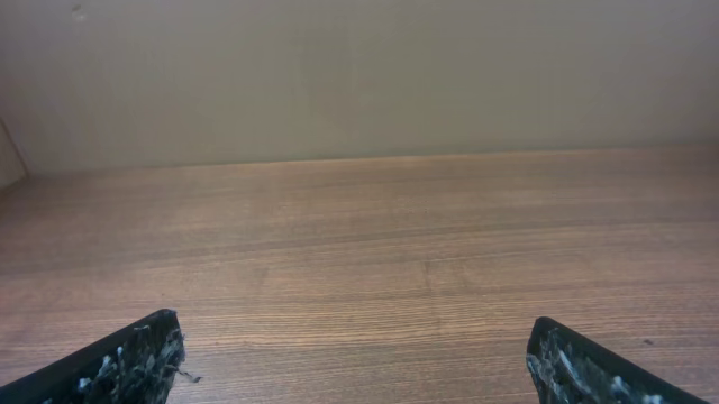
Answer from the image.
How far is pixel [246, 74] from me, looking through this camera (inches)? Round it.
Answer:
About 22 in
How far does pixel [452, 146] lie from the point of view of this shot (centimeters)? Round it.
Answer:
About 63 cm
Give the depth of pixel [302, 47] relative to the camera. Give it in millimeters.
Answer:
About 544 mm
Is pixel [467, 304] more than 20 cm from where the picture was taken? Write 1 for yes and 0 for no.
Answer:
1
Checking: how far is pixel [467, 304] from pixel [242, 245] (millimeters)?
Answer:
About 255 mm
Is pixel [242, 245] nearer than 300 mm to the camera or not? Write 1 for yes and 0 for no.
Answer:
0
